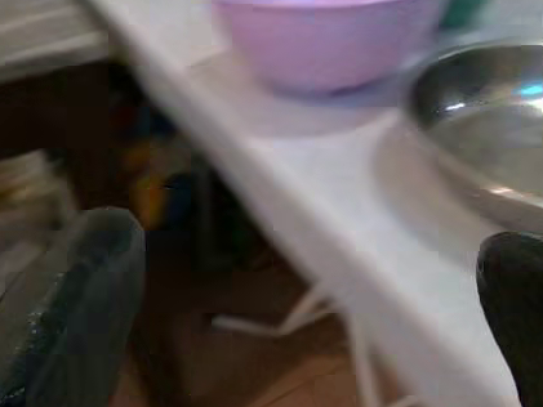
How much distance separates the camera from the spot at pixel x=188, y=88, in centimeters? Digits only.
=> 35.0
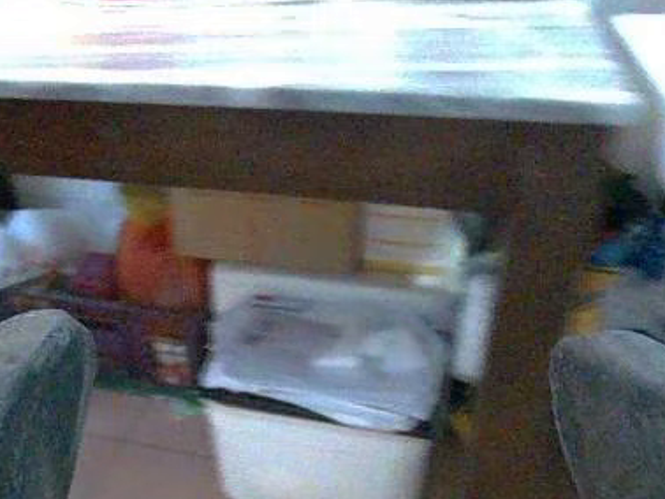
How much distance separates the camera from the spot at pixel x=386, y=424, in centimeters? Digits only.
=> 89.3
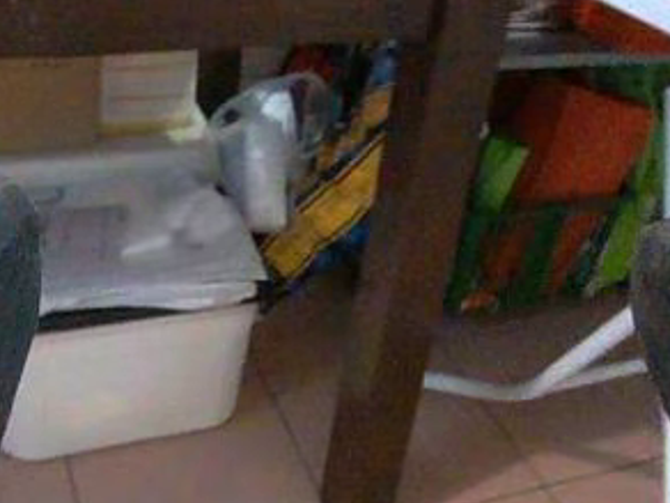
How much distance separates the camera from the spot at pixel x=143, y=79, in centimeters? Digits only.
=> 117.2
